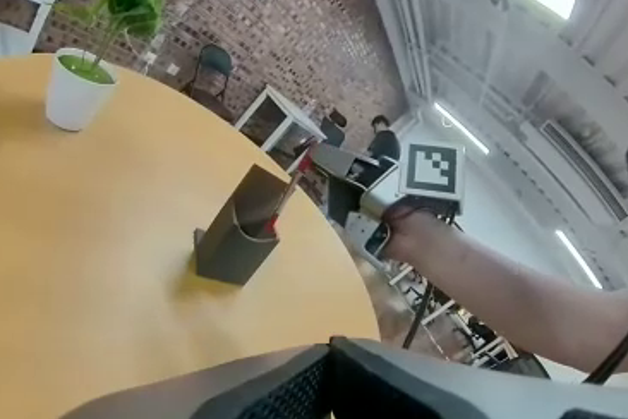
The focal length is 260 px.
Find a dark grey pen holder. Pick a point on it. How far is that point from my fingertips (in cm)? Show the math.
Where the fingertips would meet: at (346, 336), depth ≈ 11.0 cm
Dark grey pen holder: at (235, 236), depth ≈ 33.0 cm
Ahead = object depth − fingertip depth = 33.0 − 11.0 = 22.0 cm
Right of the fingertips ≈ -13.1 cm
Down from the fingertips ≈ -2.9 cm
Total distance = √(ahead² + right² + down²) = √(22.0² + (-13.1)² + (-2.9)²) = 25.8 cm
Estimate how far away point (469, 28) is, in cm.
236.1
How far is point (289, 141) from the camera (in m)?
3.654
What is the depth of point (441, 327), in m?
3.866
